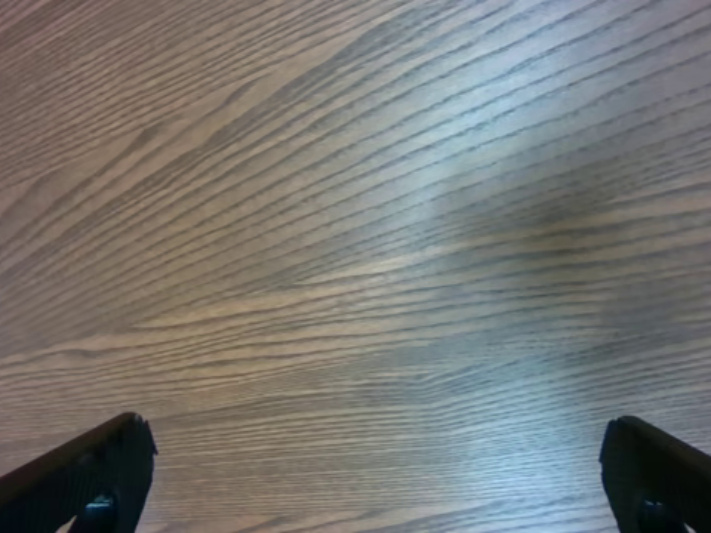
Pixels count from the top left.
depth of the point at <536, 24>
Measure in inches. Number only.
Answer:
8.7
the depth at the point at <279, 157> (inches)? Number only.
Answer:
11.1
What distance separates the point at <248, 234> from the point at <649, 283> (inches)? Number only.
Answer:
8.9
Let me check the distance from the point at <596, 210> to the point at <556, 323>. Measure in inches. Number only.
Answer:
2.5
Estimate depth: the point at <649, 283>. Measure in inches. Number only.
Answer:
9.2
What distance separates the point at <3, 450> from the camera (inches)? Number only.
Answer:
17.4
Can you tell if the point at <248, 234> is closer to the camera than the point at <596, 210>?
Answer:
no
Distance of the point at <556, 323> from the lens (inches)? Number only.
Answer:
10.0
